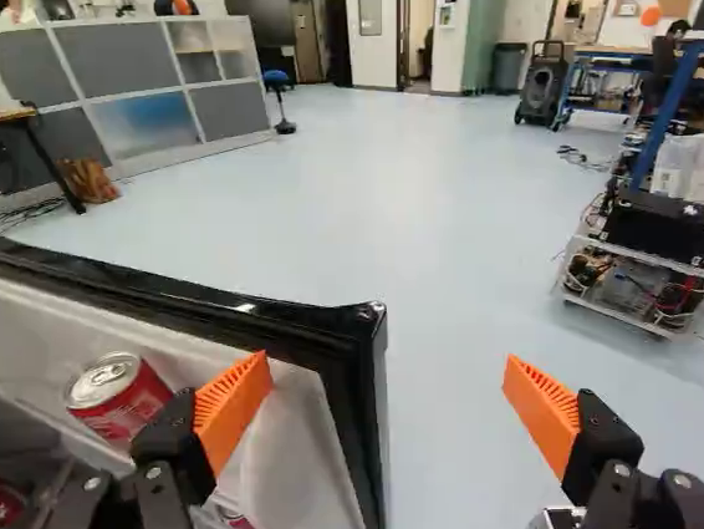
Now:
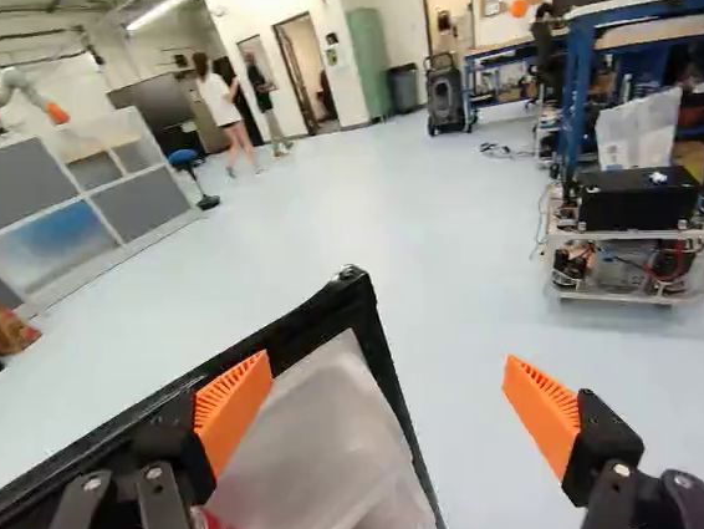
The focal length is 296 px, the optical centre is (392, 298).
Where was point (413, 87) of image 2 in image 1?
[517, 69]
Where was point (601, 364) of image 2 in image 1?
[573, 361]
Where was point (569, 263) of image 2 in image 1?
[583, 270]
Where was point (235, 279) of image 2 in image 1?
[289, 200]
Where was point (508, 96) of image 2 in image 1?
[607, 105]
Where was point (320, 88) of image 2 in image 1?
[422, 45]
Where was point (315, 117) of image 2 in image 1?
[408, 74]
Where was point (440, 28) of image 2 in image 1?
[568, 14]
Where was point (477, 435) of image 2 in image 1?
[441, 375]
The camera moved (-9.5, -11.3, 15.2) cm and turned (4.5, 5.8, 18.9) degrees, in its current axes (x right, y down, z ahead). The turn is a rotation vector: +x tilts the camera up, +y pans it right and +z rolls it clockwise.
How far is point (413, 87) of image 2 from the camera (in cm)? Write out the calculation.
Same point in image 1: (517, 69)
Lens distortion: small
With the camera's turn undone = (517, 69) rotated by (-4.5, -5.8, -18.9) degrees = (408, 88)
Shift in x = 408 − 413 = -5 px, too small to triangulate
Estimated depth ≈ 597.0 cm
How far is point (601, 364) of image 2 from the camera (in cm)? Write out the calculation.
Same point in image 1: (573, 361)
Lens distortion: small
With the camera's turn undone = (573, 361) rotated by (-4.5, -5.8, -18.9) degrees = (550, 326)
Shift in x = 550 − 601 = -51 px
Pixels from centre = 550 − 392 = 158 px
Depth = (focal length × move right − pixels from centre × move ahead) / shift = (296 × (-9.5) − 158 × 15.2) / (-51) = (-2812 − 2401.6) / (-51) = -5213.6 / (-51) = 102.2 cm
